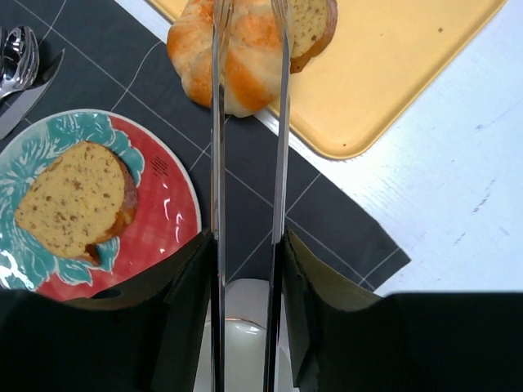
The z-distance from the camera to the yellow tray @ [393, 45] is 28 centimetres.
With the gripper as reference, the plate @ [167, 220] sits to the left.
For the fingers to line up with the yellow tray, the hand should shift 12 centimetres to the right.
Straight-line range from the fingertips to the bread slice @ [80, 203]: 21 centimetres.
